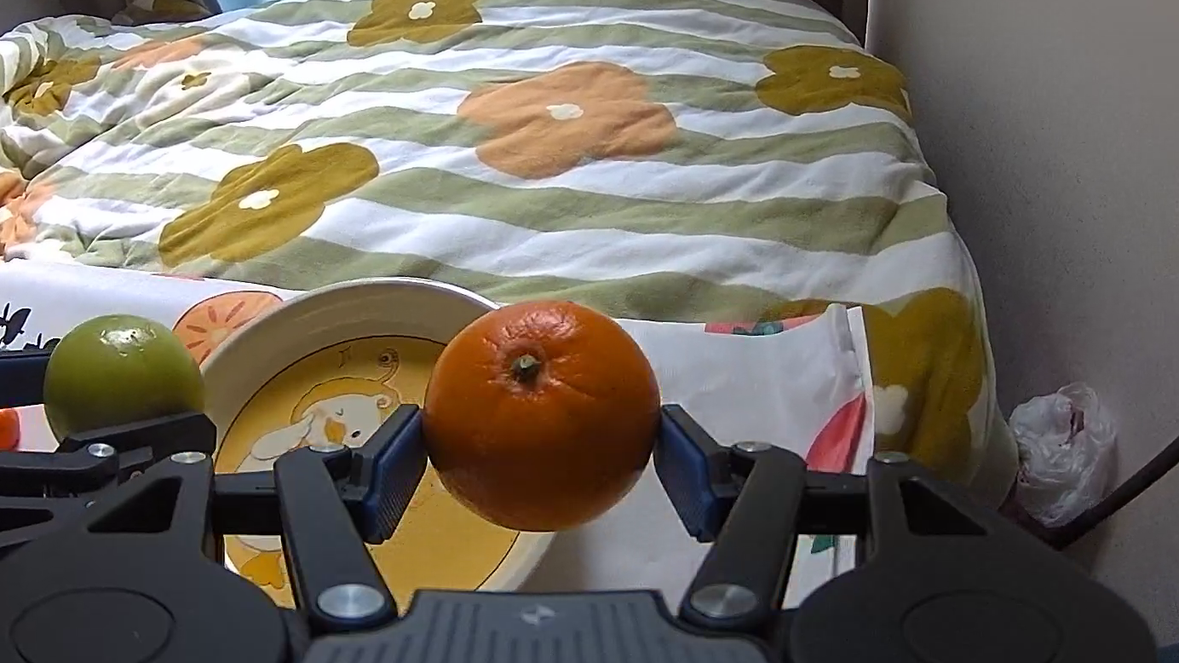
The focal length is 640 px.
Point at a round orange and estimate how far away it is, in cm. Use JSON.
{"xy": [543, 398], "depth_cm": 12.1}
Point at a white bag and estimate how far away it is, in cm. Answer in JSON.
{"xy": [1063, 433], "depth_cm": 49.6}
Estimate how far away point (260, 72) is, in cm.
104.4
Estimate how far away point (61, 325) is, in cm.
37.9
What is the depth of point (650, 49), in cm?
93.6
